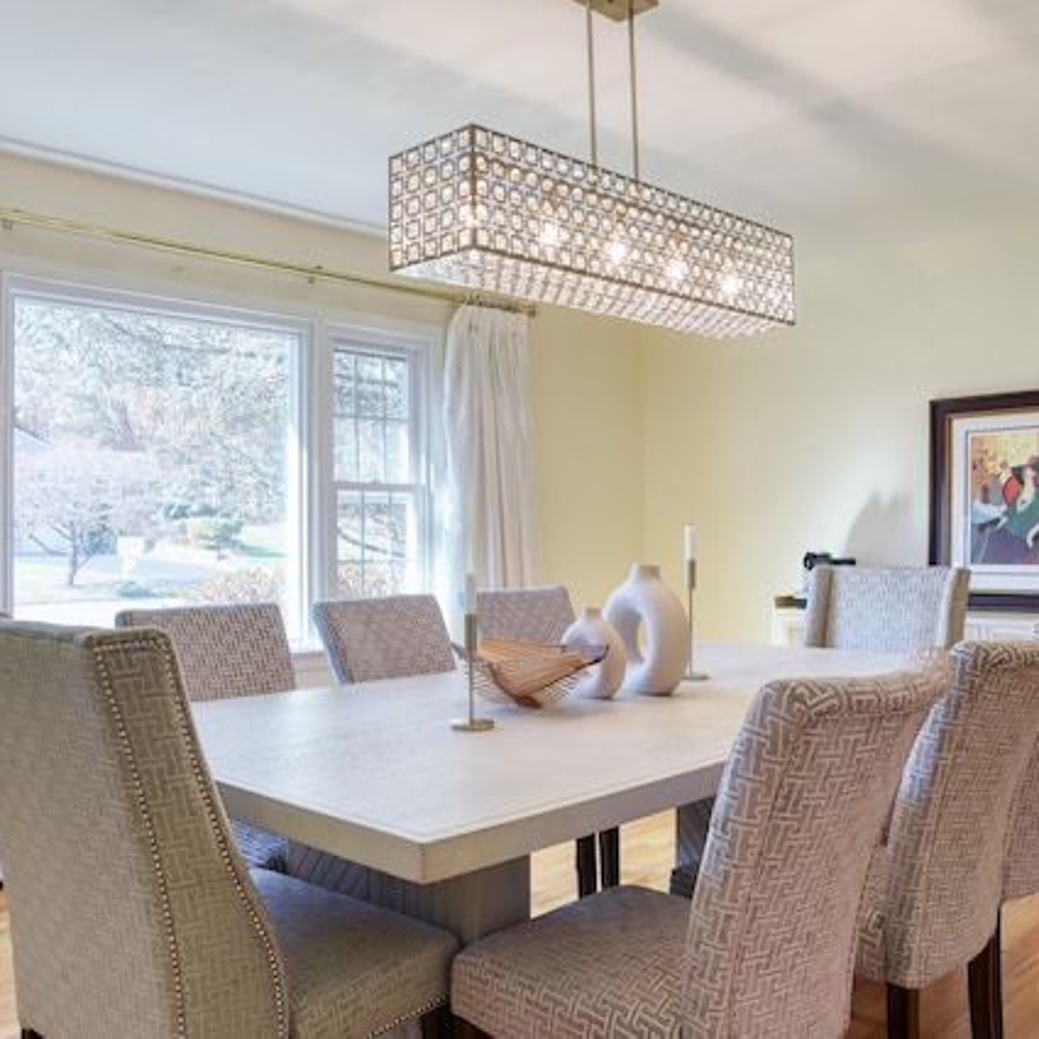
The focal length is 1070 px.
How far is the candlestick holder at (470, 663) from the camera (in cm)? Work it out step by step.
Endpoints: (472, 612), (472, 733)
Physical size ≈ 23.4 cm
Apparent size = 733 - 612 = 121 px
Depth = focal length · physical size / apparent size = 1070 · 23.4 / 121 = 206.9 cm
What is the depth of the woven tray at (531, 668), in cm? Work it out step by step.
Endpoints: (477, 649), (603, 659)
Physical size ≈ 26.6 cm
Apparent size = √((603 - 477)² + (659 - 649)²) = 126 px
Depth = focal length · physical size / apparent size = 1070 · 26.6 / 126 = 225.9 cm
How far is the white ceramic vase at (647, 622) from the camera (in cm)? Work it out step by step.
Endpoints: (636, 563), (663, 696)
Physical size ≈ 31.5 cm
Apparent size = √((663 - 636)² + (696 - 563)²) = 136 px
Depth = focal length · physical size / apparent size = 1070 · 31.5 / 136 = 247.8 cm
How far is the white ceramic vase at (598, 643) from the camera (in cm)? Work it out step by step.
Endpoints: (584, 607), (605, 700)
Physical size ≈ 21.7 cm
Apparent size = √((605 - 584)² + (700 - 607)²) = 95 px
Depth = focal length · physical size / apparent size = 1070 · 21.7 / 95 = 244.4 cm
